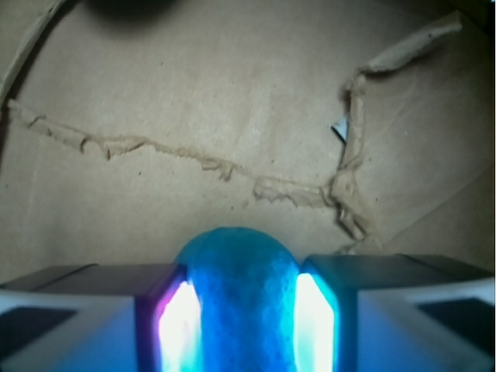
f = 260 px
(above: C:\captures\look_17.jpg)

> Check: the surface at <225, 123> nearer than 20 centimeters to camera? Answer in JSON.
{"result": true}
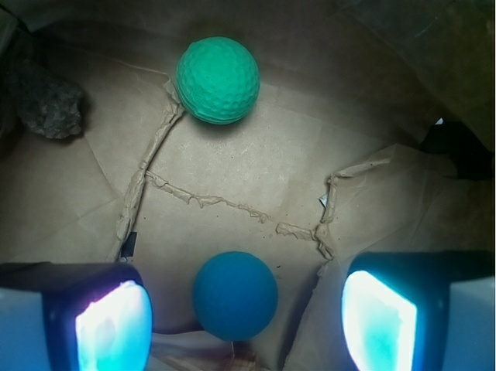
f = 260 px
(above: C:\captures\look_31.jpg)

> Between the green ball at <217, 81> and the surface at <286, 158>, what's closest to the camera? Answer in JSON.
{"result": "green ball at <217, 81>"}
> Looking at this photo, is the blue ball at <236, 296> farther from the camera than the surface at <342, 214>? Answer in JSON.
{"result": false}
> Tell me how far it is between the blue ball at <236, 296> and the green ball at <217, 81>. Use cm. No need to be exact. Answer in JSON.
{"result_cm": 10}
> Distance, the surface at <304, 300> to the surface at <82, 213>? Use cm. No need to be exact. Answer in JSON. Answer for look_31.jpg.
{"result_cm": 13}
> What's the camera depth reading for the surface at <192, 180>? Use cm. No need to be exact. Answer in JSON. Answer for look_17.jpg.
{"result_cm": 7}
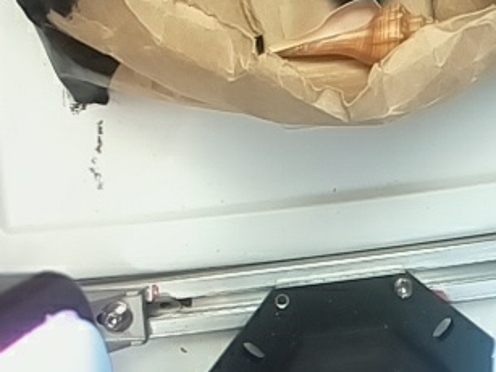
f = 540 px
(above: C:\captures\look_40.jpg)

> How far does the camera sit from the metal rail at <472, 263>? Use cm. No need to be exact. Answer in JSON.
{"result_cm": 27}
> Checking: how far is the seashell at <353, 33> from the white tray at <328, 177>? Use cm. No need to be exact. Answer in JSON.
{"result_cm": 8}
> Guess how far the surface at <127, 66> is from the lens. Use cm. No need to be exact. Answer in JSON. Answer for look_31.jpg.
{"result_cm": 14}
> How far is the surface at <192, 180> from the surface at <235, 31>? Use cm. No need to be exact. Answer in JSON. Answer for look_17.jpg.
{"result_cm": 5}
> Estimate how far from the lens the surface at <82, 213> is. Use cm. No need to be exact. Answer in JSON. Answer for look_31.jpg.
{"result_cm": 14}
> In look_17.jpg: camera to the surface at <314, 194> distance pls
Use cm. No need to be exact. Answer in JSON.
{"result_cm": 8}
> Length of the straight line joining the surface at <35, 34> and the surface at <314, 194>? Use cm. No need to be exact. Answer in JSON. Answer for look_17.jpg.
{"result_cm": 10}
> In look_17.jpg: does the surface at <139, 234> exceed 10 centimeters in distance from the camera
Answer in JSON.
{"result": false}
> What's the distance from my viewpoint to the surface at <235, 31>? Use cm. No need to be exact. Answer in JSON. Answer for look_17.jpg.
{"result_cm": 8}
